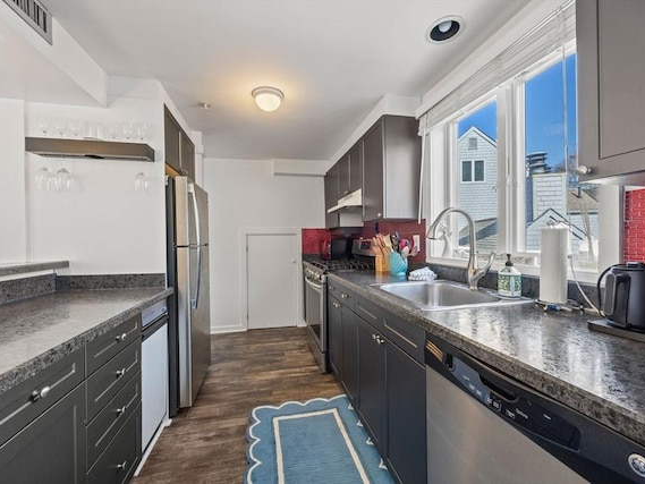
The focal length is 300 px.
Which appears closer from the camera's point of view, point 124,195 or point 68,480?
point 68,480

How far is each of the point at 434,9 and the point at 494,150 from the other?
33.7 inches

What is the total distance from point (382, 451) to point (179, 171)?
2.51m

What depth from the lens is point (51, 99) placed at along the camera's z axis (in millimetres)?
1890

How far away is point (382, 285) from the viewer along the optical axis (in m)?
1.96

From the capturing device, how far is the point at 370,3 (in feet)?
4.63

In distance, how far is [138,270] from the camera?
2.07 meters

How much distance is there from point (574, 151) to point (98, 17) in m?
2.30

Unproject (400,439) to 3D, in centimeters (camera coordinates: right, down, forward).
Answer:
(36, 90, 136)

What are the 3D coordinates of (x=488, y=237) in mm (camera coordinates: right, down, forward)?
(1059, -28, 1905)

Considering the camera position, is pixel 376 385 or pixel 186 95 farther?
pixel 186 95

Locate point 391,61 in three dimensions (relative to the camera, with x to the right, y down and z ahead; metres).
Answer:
(0.44, -1.13, 1.88)

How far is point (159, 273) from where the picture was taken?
6.87 ft

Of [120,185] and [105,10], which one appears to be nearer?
[105,10]

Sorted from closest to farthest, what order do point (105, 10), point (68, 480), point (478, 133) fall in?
1. point (68, 480)
2. point (105, 10)
3. point (478, 133)

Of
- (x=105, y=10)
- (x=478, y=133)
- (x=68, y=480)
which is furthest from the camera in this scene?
(x=478, y=133)

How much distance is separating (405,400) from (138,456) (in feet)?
4.72

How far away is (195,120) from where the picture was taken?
9.20 ft

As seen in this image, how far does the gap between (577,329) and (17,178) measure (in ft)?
9.74

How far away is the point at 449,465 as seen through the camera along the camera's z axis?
1.01 metres

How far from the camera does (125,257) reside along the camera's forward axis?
206cm

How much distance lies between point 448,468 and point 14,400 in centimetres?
132

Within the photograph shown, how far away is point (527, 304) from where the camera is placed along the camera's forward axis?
131 cm
